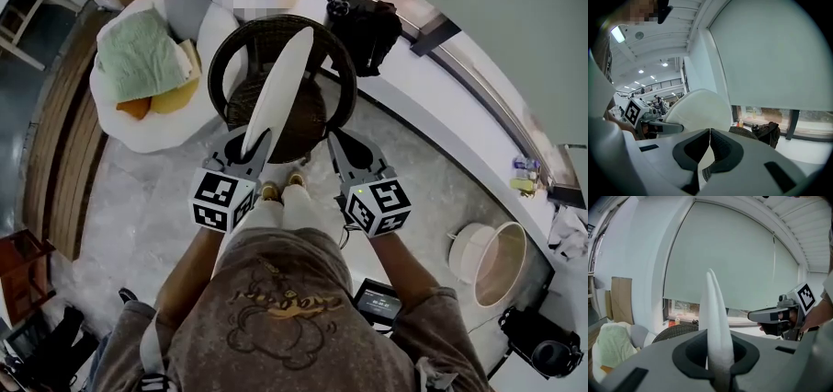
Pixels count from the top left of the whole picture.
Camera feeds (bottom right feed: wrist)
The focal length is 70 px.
The range from the camera to point [712, 266] is 83.1 cm.
The scene depth at point [675, 277] is 79.7 cm.
Of point [692, 269] and point [766, 301], the one nearer the lens is point [692, 269].
